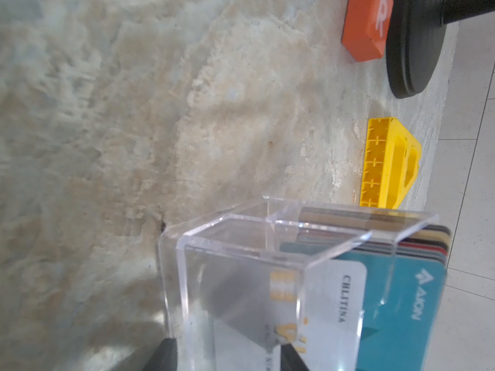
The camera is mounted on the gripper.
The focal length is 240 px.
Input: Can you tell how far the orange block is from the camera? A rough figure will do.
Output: 6 inches
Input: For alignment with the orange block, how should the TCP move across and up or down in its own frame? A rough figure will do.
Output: right: 4 inches; up: 5 inches
